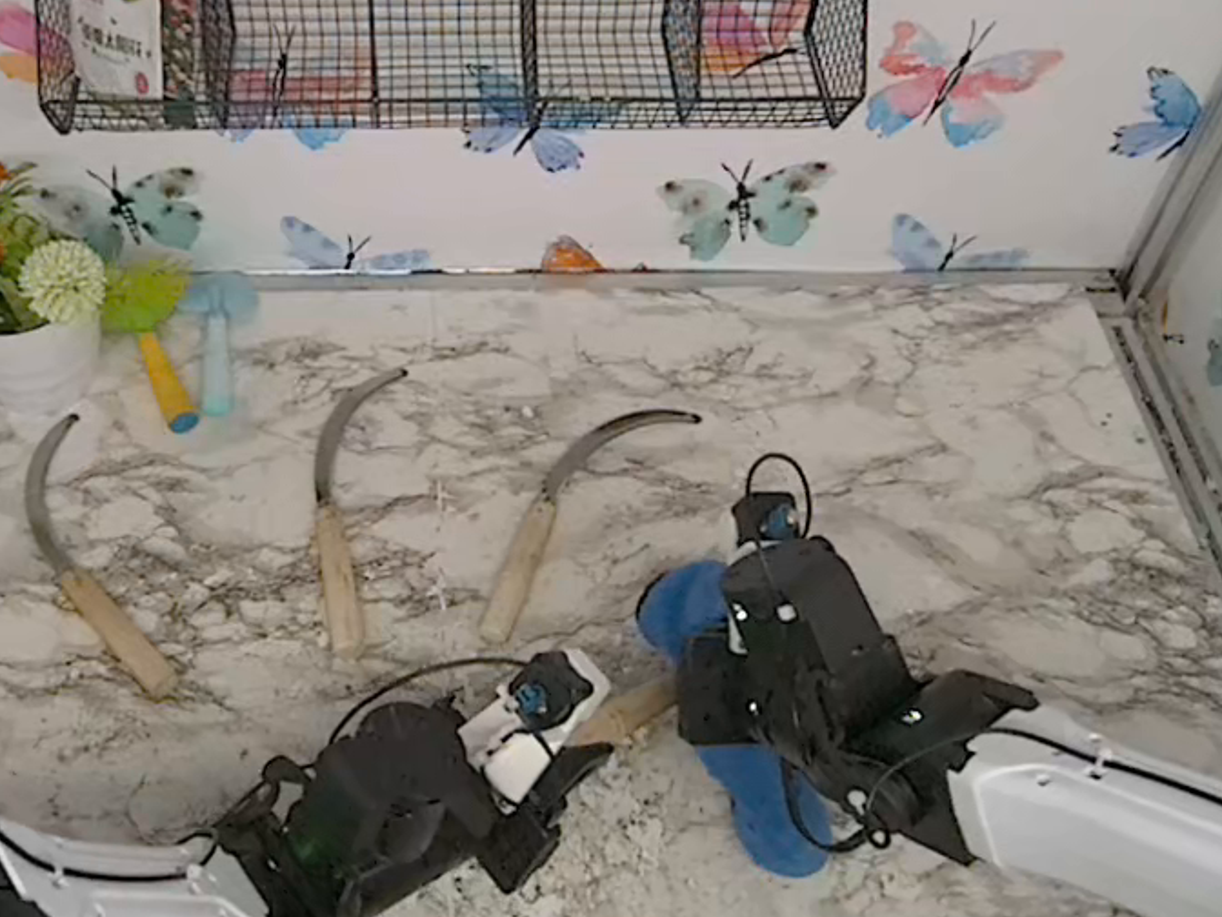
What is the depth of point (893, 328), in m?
1.202
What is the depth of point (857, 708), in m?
0.679
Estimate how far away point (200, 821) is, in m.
0.915
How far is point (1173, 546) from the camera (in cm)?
105.6
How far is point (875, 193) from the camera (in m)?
1.180
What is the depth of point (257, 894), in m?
0.648
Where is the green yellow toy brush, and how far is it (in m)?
(142, 302), 1.197 m
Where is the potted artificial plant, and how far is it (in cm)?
(17, 295), 102.3 cm
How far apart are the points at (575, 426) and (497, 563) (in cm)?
15.1
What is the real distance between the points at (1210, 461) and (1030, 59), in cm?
37.7
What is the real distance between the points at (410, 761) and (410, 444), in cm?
47.8
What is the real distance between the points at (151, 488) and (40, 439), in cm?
10.6
